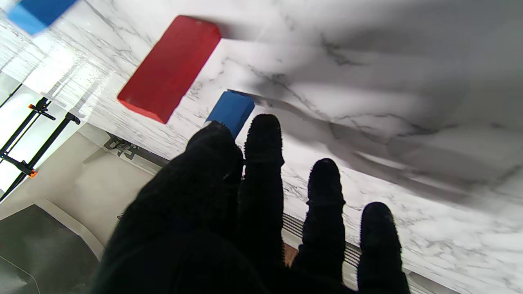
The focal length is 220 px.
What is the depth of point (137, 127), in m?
0.41
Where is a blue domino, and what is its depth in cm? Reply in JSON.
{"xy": [233, 108], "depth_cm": 11.9}
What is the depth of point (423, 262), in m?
0.29
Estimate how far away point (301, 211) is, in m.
0.39
